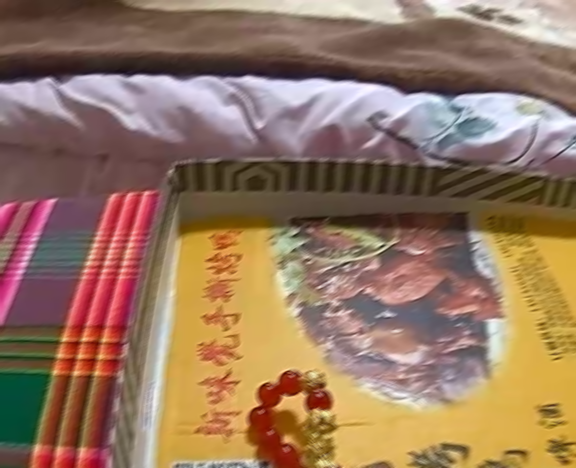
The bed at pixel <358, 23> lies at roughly 77.3 centimetres from the camera.
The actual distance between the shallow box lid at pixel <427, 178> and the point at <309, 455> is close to 18.2 centimetres.
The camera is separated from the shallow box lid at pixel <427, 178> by 29.8 centimetres.
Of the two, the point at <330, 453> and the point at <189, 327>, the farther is the point at <189, 327>.
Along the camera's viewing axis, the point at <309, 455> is 17.1 centimetres out.
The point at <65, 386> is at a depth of 21.3 centimetres.
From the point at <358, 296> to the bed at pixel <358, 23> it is 63.6 centimetres.
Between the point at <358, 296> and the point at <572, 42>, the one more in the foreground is the point at <358, 296>.
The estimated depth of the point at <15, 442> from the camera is 18.8 centimetres.
